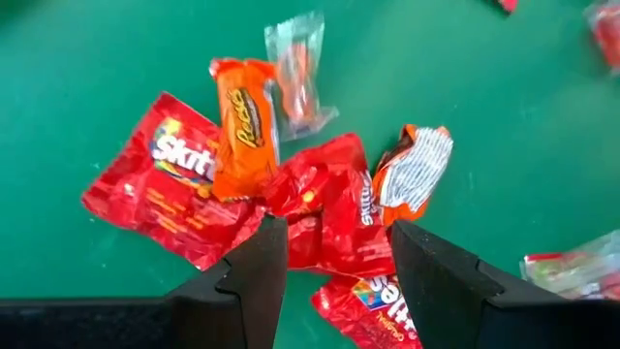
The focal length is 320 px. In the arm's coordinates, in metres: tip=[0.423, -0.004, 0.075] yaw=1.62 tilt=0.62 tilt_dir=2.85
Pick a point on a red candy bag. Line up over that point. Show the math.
Red candy bag: at (360, 304)
Going straight down, the gripper lands at: (306, 238)
Gap right in the picture ~ 0.032 m
Gap up in the picture ~ -0.036 m
Picture right, in the arm's axes = (cos(yaw), sin(yaw)) = (cos(1.62), sin(1.62)) = (-0.049, 0.999)
Picture up, in the arm's axes = (-sin(yaw), cos(yaw)) = (-0.999, -0.049)
Move = gap right * picture right + gap up * picture up = 0.032 * (-0.049, 0.999) + (-0.036) * (-0.999, -0.049) = (0.034, 0.034) m
New position = tip + move = (0.423, -0.004) + (0.034, 0.034) = (0.457, 0.030) m
Length of the move = sqrt(0.034**2 + 0.034**2) = 0.048 m
Lined up before the move (within 0.02 m)? 0.048 >= 0.02, so no
